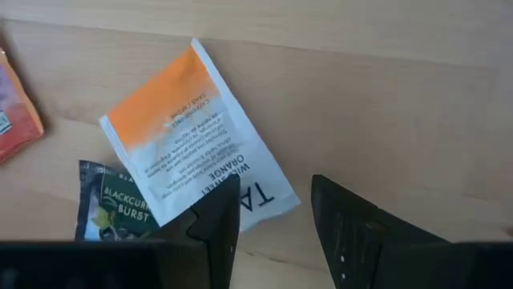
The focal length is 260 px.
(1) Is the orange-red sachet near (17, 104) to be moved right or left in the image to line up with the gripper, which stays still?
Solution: Right
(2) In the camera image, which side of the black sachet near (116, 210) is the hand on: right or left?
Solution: Right
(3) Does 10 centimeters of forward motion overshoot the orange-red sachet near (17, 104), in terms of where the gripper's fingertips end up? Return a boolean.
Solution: True
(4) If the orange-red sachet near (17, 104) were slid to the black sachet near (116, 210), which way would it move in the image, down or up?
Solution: Down
